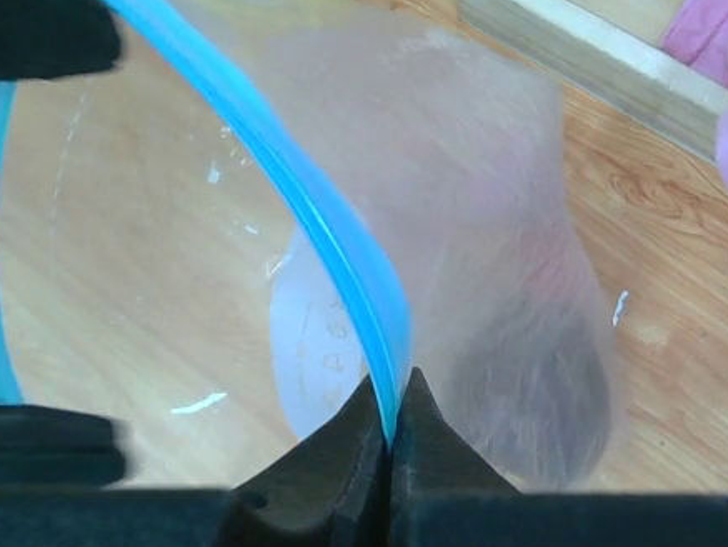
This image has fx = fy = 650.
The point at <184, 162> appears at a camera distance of 407 millimeters.
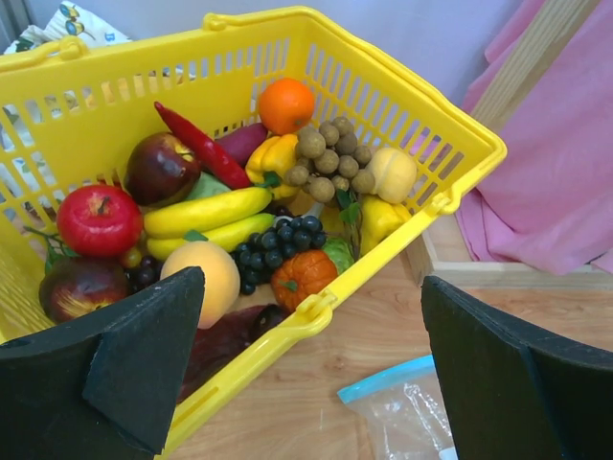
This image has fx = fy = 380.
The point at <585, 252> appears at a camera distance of 482 millimeters.
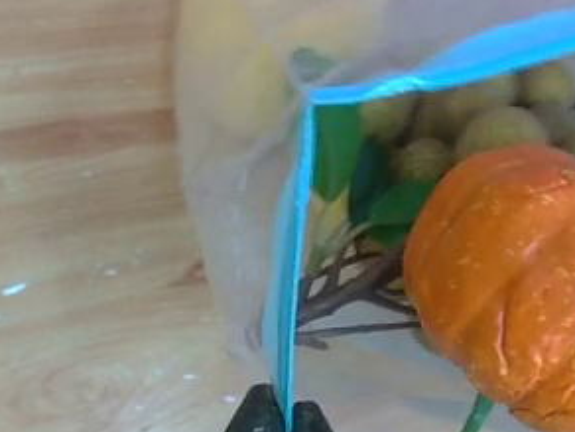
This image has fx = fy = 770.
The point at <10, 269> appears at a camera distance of 294 millimeters.
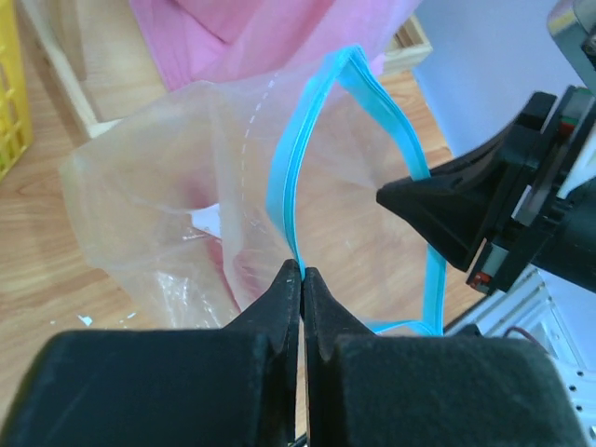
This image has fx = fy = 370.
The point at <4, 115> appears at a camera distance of 294 millimeters.
